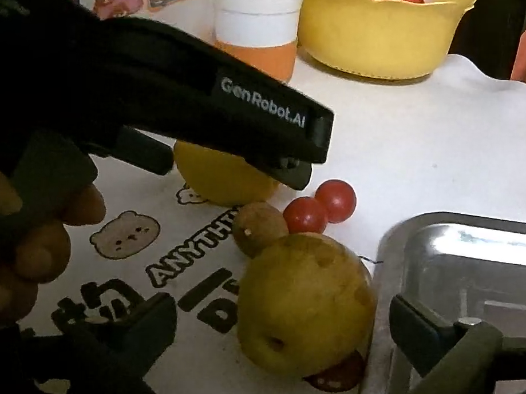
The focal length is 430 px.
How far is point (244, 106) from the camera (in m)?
0.121
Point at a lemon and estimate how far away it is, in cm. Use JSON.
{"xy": [221, 178], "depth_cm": 23.1}
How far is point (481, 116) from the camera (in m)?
0.392
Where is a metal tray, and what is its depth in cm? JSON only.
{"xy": [523, 279], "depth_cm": 20.6}
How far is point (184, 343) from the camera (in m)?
0.171
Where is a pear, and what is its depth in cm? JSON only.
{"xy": [307, 299], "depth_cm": 13.5}
